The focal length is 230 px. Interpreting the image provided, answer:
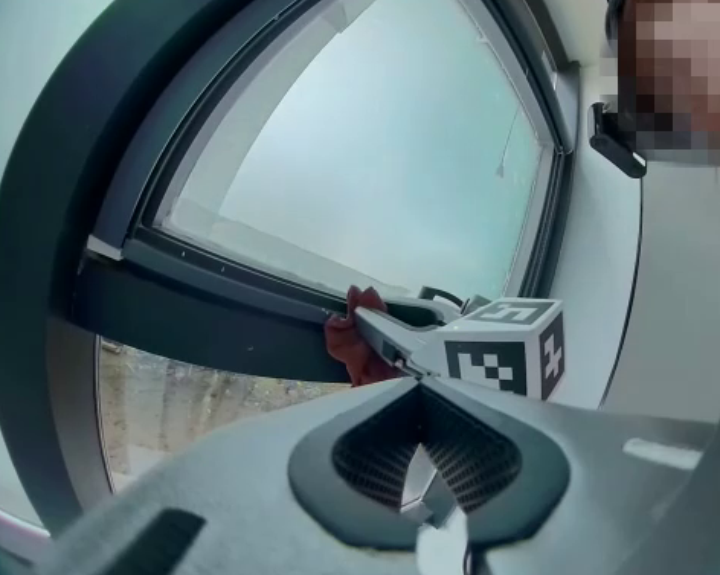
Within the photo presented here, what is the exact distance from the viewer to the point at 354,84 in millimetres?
272

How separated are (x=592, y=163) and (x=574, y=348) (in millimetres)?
688

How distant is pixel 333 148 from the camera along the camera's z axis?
0.950 ft

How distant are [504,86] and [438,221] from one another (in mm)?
490

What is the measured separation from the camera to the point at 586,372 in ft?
1.460

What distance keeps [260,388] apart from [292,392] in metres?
0.205

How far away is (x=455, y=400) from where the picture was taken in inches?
3.21

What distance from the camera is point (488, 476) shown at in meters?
0.063

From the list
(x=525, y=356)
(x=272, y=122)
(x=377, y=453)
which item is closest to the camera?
(x=377, y=453)

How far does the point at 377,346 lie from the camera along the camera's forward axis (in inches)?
8.71

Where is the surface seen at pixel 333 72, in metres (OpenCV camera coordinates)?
(-0.054, -0.298, 0.253)

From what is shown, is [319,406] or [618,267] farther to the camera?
[618,267]

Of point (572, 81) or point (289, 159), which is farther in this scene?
point (572, 81)

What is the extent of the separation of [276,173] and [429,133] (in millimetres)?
279

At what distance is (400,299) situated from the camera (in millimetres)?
268

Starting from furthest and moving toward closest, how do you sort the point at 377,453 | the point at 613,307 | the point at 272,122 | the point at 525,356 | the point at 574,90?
the point at 574,90, the point at 613,307, the point at 272,122, the point at 525,356, the point at 377,453

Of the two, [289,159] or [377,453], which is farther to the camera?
[289,159]

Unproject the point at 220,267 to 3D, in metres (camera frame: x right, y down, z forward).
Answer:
(-0.133, -0.017, 0.211)

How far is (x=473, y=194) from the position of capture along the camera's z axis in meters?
0.450

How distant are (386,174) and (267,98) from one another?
20.0 centimetres

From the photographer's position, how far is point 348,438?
71 mm

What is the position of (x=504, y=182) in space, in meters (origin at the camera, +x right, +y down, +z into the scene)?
(0.381, -0.287, 0.505)

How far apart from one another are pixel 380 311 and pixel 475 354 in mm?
126
